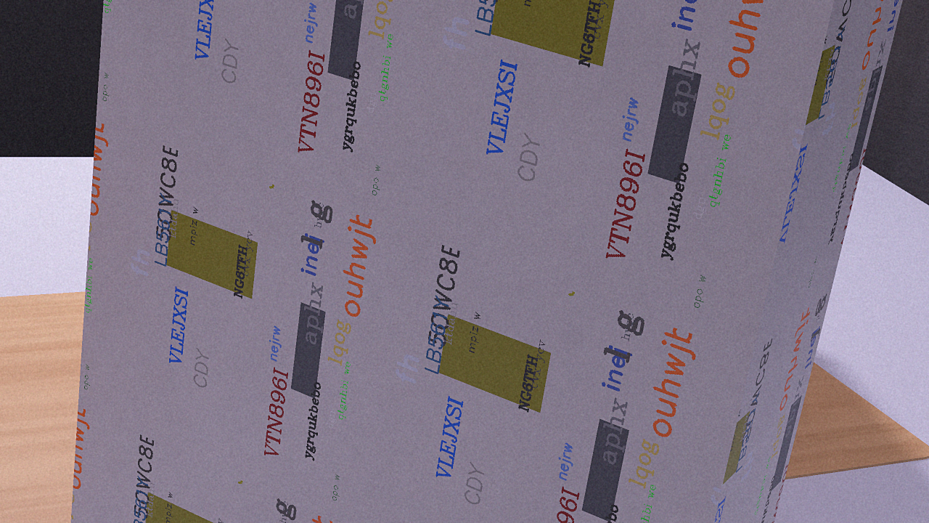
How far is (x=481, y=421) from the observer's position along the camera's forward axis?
406 mm

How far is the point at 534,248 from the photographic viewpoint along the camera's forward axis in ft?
1.264

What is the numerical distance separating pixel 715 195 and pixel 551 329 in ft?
0.177

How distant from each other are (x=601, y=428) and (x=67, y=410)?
0.293m

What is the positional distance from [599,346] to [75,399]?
11.97 inches

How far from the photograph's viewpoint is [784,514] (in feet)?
2.059

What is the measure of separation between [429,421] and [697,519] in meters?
0.072

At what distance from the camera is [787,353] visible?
39.0cm

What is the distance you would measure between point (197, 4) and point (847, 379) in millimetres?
424

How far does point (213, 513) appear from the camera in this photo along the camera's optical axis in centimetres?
46.0

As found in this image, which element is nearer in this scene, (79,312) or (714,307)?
(714,307)

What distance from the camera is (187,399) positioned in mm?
453

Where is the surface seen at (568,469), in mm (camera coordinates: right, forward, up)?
(25, 397, -49)

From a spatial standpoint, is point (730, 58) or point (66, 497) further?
point (66, 497)

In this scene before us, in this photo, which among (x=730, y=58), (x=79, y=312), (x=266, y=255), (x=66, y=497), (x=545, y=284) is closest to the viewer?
(x=730, y=58)

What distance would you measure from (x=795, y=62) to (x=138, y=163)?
7.17 inches

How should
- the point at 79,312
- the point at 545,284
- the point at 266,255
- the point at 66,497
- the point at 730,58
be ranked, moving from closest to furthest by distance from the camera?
1. the point at 730,58
2. the point at 545,284
3. the point at 266,255
4. the point at 66,497
5. the point at 79,312

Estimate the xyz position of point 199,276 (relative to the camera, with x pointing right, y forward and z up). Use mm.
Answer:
(-69, 440, -4)

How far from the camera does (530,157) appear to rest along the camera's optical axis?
38.0 centimetres

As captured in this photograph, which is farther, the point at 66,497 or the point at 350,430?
the point at 66,497

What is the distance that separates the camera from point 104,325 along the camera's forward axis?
0.462 meters

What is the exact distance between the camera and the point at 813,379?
2.431ft

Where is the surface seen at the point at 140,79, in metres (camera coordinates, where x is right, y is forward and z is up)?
(-0.083, 0.432, 0.047)
